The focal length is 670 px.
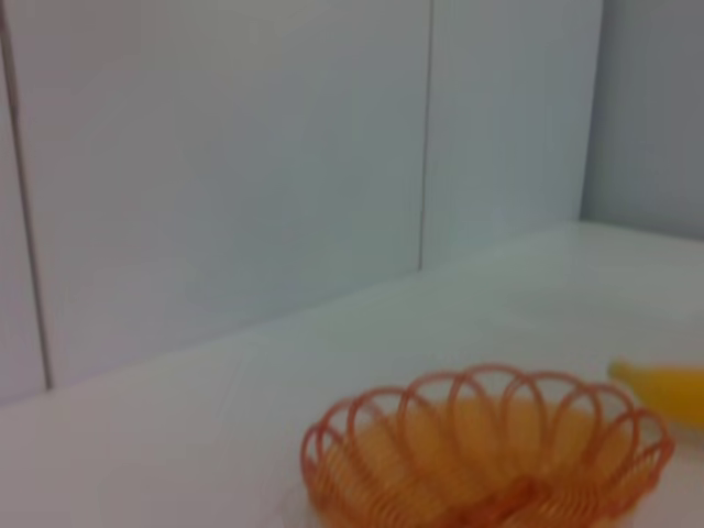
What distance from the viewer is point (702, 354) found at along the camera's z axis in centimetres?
51.4

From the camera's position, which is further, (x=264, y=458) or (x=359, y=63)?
(x=359, y=63)

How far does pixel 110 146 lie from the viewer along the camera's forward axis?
417 millimetres

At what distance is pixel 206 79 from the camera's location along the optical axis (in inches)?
17.93

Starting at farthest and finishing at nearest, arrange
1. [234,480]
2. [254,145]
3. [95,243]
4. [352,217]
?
1. [352,217]
2. [254,145]
3. [95,243]
4. [234,480]

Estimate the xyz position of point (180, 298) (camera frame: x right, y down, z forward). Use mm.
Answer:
(-118, 23, 485)

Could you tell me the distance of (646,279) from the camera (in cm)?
68.9

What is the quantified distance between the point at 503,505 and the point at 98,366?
0.278 m

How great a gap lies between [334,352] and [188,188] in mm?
161

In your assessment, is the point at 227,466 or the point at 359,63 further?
the point at 359,63

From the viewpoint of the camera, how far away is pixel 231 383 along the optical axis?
455mm

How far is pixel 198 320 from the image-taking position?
50.2 centimetres

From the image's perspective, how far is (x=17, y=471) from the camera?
0.356m

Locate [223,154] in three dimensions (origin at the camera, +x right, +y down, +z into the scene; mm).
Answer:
(-86, -81, 480)

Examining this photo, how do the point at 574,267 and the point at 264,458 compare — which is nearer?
the point at 264,458

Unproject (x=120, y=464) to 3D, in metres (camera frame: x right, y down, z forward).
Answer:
(-0.120, 0.106, 0.364)

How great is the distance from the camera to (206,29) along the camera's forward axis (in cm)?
44.7

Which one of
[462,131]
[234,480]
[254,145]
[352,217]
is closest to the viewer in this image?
[234,480]

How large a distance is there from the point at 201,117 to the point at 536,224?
540 mm

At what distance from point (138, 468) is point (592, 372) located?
31.2 centimetres

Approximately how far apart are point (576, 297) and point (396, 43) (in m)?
0.288

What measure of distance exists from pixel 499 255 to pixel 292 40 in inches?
14.84

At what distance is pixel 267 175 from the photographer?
0.515m
